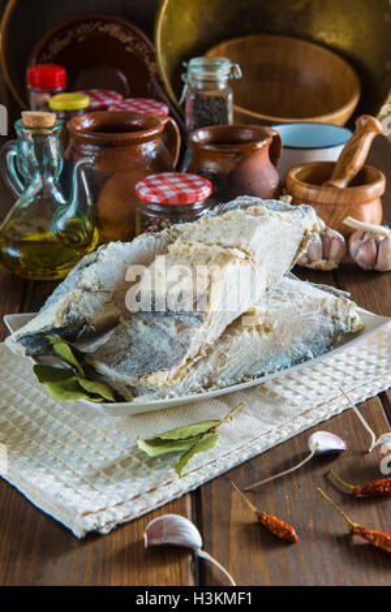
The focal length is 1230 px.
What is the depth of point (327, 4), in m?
1.44
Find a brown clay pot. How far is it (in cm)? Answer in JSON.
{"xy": [121, 162], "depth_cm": 110.3}
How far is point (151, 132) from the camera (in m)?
1.11
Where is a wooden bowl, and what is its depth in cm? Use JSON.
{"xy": [289, 81], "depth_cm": 145.7}
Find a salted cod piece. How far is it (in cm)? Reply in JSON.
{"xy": [111, 264], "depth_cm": 91.6}
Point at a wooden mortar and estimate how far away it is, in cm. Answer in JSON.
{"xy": [342, 182], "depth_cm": 113.0}
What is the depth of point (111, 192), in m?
1.10
